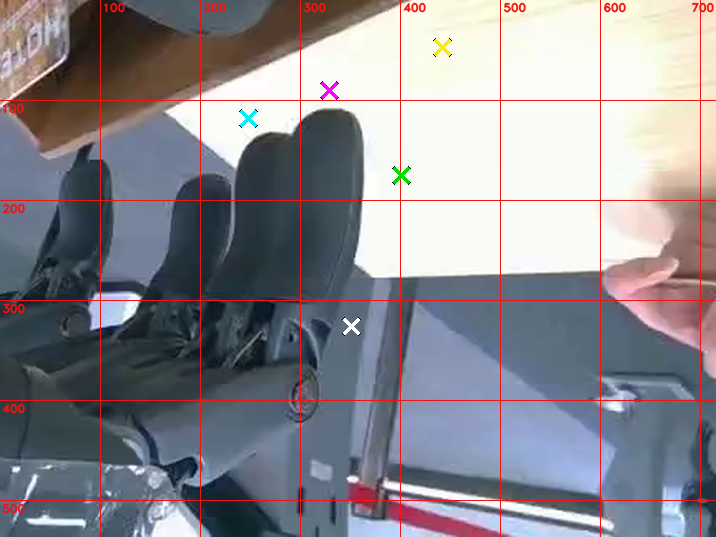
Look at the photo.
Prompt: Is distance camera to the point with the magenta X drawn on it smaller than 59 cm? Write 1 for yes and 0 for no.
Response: 1

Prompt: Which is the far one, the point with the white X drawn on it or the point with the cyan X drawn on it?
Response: the point with the white X drawn on it

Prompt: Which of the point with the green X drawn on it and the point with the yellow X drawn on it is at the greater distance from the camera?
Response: the point with the green X drawn on it

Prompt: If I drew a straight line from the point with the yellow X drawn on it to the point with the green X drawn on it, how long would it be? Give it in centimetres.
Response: 14.0 cm

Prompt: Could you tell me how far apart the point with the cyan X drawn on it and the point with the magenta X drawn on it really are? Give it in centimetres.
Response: 7.0 cm

